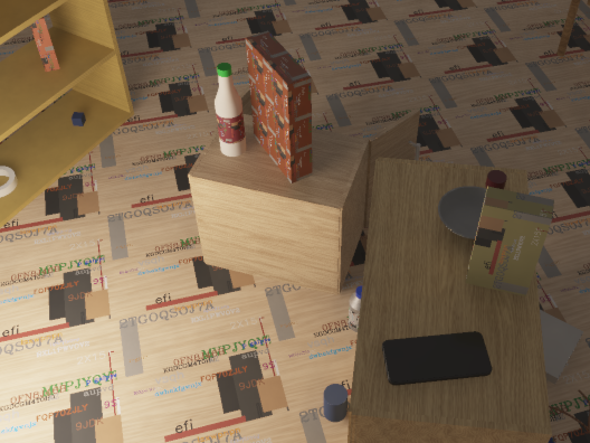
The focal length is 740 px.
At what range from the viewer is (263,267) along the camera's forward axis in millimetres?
1864

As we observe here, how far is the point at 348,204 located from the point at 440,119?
0.763 m

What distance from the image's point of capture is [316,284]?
1844mm

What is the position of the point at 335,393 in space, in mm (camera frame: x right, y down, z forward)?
(87, 368, 1579)

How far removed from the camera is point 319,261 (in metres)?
1.773

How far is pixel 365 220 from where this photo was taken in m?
1.974

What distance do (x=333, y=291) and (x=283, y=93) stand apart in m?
0.561

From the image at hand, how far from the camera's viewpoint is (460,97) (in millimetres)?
2372

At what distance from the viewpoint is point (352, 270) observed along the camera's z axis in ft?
6.242

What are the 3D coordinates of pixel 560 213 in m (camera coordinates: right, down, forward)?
(0.742, -0.024, 2.018)

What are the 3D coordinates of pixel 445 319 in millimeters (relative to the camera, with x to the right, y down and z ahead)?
(224, 146, 1088)

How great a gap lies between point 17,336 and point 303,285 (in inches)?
26.99

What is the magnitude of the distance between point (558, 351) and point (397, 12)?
1508 mm

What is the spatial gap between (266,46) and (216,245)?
1.766 ft

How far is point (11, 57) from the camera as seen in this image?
7.011 feet

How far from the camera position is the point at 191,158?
220.3 cm

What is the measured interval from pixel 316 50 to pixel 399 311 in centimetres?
163.1

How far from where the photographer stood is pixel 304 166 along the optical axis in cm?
165.5
